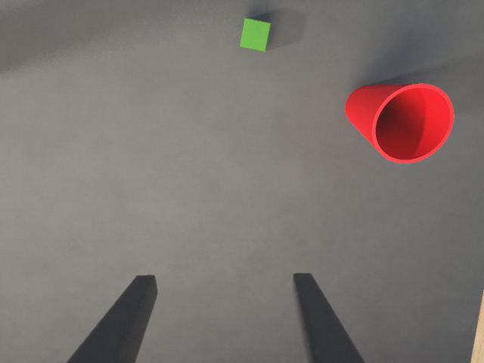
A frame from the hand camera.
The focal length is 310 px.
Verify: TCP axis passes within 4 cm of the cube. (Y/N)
N.

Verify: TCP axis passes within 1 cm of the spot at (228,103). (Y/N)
N.

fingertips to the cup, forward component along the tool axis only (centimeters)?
22.5 cm.

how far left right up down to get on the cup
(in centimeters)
Right by 16.6 cm, then up by 1.1 cm.

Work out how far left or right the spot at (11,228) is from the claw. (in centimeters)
Left by 31.0 cm.

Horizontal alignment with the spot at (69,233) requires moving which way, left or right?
Left.

